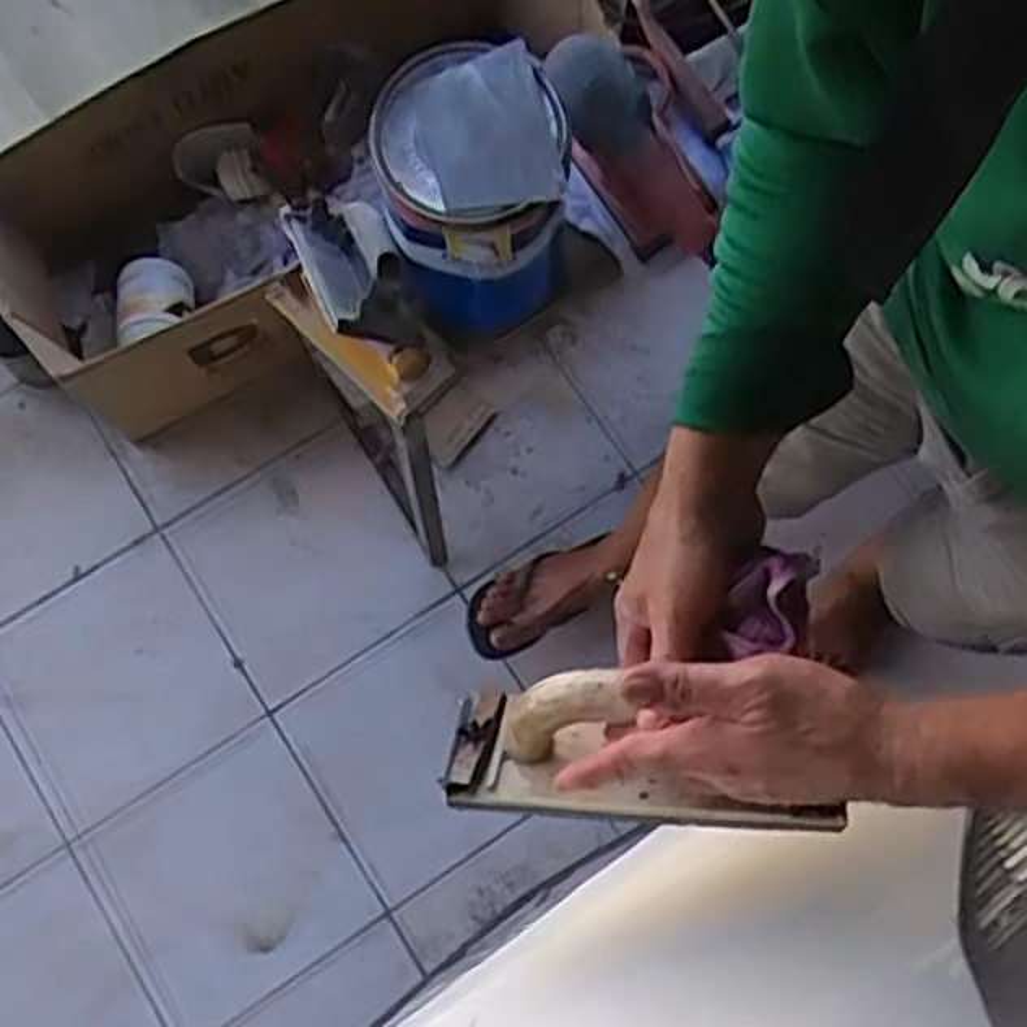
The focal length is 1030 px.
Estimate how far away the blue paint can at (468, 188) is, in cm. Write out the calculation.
Endpoints: (468, 41), (470, 336)
True size ≈ 26.0 cm
Size in pixels = √((470 − 468)² + (336 − 41)²) = 295 px
Distance = focal length × true size ÷ size in pixels = 1030 × 26.0 ÷ 295 = 90.8 cm
